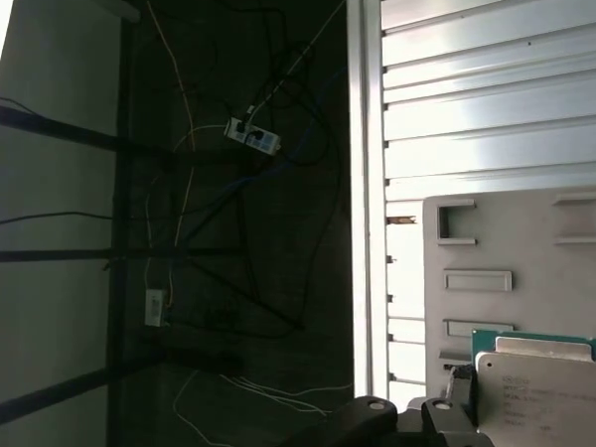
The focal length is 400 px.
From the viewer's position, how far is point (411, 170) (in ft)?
1.231

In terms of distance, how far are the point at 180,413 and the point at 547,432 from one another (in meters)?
1.508

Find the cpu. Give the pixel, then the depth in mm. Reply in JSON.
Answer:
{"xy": [544, 390], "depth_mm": 128}

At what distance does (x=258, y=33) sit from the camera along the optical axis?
1329mm

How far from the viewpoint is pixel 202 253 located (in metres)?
1.379

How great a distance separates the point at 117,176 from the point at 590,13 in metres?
1.546

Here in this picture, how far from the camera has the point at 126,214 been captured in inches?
60.64

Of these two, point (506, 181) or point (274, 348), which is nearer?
point (506, 181)

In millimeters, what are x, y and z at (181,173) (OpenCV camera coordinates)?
(-427, -183, 1437)

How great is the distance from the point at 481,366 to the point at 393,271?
0.794 ft

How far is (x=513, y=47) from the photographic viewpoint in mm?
344

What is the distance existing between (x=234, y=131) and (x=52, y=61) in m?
0.673

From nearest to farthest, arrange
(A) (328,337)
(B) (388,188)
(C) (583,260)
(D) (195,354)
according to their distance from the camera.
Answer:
1. (C) (583,260)
2. (B) (388,188)
3. (A) (328,337)
4. (D) (195,354)

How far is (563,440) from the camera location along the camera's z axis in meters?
0.125

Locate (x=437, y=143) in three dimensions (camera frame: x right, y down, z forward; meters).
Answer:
(0.129, -0.074, 0.366)

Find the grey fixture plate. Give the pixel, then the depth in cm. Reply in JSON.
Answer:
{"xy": [513, 273], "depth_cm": 33.7}

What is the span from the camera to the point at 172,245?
1435mm

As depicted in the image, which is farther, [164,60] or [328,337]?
[164,60]

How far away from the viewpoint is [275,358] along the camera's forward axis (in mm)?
1249
